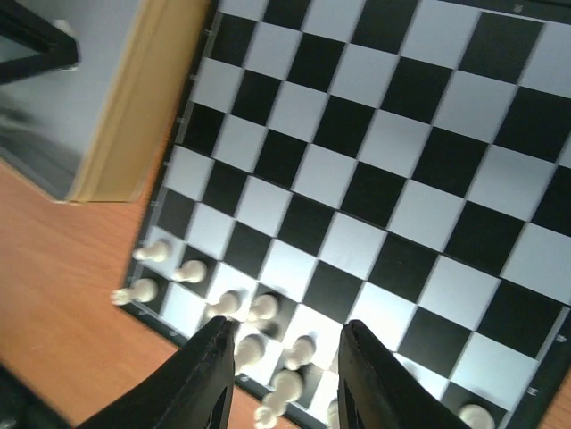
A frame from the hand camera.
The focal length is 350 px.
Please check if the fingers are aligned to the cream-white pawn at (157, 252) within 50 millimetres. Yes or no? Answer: No
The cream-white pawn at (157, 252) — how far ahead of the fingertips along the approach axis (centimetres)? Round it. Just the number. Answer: 14
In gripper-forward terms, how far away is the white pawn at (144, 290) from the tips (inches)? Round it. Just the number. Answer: 5
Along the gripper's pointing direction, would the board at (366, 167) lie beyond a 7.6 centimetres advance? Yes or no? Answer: Yes
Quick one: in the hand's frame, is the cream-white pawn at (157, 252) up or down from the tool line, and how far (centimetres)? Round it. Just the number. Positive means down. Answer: 7
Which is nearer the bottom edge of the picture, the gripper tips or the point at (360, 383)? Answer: The point at (360, 383)
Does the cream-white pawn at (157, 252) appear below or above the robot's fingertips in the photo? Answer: Above
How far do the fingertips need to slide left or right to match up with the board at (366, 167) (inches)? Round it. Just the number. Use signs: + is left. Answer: -2
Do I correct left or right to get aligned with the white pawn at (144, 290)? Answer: left
